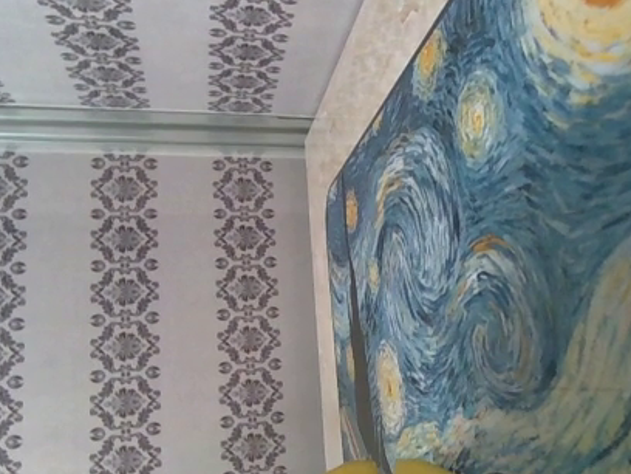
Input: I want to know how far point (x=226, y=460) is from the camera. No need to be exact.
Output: Approx. 67 cm.
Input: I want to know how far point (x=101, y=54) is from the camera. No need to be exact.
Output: Approx. 60 cm.
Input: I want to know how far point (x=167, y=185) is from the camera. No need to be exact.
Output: Approx. 73 cm.
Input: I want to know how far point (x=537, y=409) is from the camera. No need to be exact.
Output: Approx. 8 cm.
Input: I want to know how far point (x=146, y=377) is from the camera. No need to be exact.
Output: Approx. 68 cm.
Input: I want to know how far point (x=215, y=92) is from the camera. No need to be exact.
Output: Approx. 68 cm.
